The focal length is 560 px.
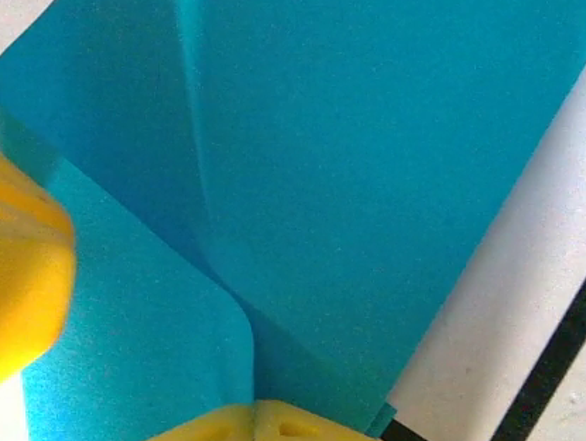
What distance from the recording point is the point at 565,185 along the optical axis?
83 millimetres

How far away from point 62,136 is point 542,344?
0.095 meters

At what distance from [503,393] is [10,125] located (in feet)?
0.356

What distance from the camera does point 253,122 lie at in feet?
0.320

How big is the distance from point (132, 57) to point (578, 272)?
3.37 inches

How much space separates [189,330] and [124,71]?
52 millimetres

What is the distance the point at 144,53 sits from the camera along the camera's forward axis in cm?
10.7

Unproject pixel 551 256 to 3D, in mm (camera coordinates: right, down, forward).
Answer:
(37, 5, 83)

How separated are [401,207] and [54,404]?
78mm

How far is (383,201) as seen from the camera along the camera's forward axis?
0.292ft

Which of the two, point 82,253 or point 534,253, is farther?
point 82,253

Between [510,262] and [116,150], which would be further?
[116,150]

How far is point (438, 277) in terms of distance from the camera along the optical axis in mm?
87

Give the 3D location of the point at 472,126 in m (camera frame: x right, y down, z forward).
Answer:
(0.027, -0.014, 0.087)

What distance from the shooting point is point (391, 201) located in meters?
0.089

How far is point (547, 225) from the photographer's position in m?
0.083

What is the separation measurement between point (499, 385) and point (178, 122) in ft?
0.226

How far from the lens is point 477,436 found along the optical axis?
0.274ft

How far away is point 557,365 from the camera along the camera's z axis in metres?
0.081

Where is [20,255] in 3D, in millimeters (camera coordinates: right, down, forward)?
(-31, 4, 60)
